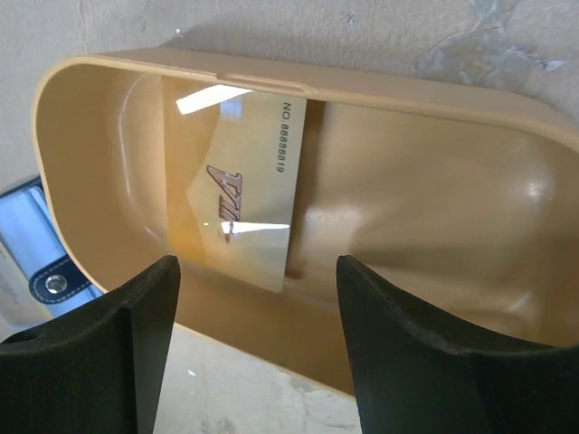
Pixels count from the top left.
Which is the more faraway one, the point at (332, 206) or the point at (28, 110)? The point at (28, 110) is further away.
How do the point at (147, 203) and the point at (241, 96) compare, which is closer to the camera? The closer one is the point at (241, 96).
Which is the more faraway one, the point at (9, 291) or the point at (80, 316)? That's the point at (9, 291).
How far is the point at (285, 227) from me, looking through this camera? Use centimetres. It's 15.3 cm away.
How far are the point at (285, 227) and the point at (332, 206) from each other? Use centimetres. approx 2.0 cm
